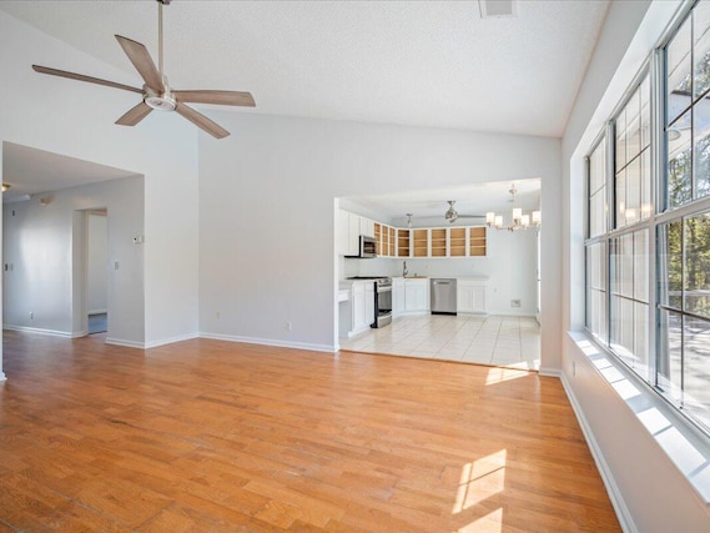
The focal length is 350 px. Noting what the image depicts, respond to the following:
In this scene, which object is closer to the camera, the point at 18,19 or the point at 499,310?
the point at 18,19

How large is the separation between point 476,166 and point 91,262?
9302 millimetres

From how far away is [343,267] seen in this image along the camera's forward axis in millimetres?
7057

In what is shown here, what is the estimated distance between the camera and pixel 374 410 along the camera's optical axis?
2.99 m

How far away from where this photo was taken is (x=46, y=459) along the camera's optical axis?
2262mm

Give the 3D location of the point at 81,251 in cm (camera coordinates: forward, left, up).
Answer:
(622, 473, 26)

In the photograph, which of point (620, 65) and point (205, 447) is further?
point (205, 447)

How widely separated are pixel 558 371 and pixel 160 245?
5.67 metres

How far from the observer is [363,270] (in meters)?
7.95

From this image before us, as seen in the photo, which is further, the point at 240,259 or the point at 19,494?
the point at 240,259

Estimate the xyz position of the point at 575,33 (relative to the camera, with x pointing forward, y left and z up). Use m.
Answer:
(2.10, -1.33, 1.41)

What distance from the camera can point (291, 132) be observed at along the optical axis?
5.29 meters

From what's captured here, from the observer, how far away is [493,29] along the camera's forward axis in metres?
2.17

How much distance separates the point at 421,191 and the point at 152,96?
3.08 metres

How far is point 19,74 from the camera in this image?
3.90 metres

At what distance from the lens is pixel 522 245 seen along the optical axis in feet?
26.9

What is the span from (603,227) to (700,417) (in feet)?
5.74

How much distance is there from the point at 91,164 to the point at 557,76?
211 inches

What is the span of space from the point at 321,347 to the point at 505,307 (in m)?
5.19

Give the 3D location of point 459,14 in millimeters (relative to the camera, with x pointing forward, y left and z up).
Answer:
(2127, -636, 1525)

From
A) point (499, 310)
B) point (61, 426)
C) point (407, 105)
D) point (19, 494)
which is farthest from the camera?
point (499, 310)

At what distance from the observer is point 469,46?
7.87ft

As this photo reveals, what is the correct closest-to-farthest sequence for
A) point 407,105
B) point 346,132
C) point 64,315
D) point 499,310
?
1. point 407,105
2. point 346,132
3. point 64,315
4. point 499,310
